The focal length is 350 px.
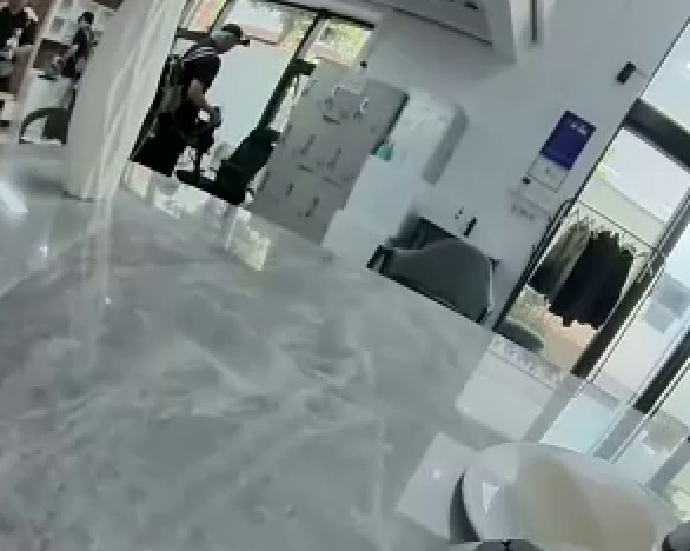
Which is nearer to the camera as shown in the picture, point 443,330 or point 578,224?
point 443,330

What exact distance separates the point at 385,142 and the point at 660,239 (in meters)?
2.58

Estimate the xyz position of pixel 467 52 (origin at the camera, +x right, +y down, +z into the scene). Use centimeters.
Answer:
(92.0, -207.0, 305.6)

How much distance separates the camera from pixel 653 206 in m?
2.47

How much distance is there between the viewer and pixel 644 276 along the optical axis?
2520 millimetres

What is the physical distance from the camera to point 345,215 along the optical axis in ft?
9.98

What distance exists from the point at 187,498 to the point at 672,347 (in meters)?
3.87

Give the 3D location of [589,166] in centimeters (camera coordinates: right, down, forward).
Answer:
(193.1, -105.4, 258.0)

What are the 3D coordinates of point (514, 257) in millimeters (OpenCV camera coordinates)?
(1408, -204, 2880)

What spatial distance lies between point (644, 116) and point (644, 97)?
19.2cm

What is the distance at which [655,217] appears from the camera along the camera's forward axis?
246.2cm

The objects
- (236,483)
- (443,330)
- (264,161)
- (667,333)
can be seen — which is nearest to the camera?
(236,483)

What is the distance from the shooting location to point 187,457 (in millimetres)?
148

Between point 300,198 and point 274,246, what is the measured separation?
290.6cm

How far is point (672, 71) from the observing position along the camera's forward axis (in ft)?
7.68

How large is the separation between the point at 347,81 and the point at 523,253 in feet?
6.84

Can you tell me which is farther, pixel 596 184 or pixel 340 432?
pixel 596 184

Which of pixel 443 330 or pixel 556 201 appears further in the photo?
pixel 556 201

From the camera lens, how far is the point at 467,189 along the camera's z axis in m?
3.06

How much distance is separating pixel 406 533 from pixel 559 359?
11.398 ft

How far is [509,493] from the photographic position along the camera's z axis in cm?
16.5

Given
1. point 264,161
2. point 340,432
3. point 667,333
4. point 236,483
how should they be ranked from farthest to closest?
point 264,161
point 667,333
point 340,432
point 236,483

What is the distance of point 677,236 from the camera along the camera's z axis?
7.777 ft
